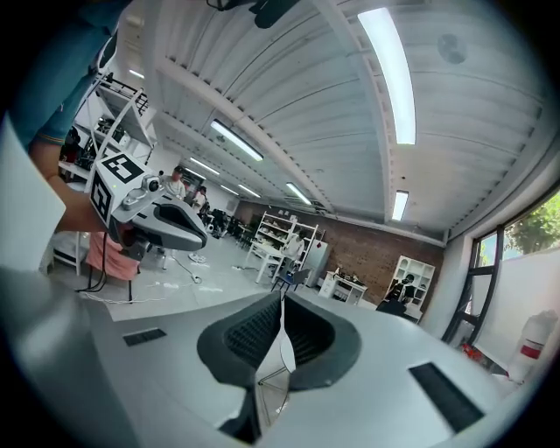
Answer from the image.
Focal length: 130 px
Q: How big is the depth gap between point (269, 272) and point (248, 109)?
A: around 2.13 m
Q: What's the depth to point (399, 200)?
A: around 2.00 m
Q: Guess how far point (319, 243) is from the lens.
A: around 4.60 m
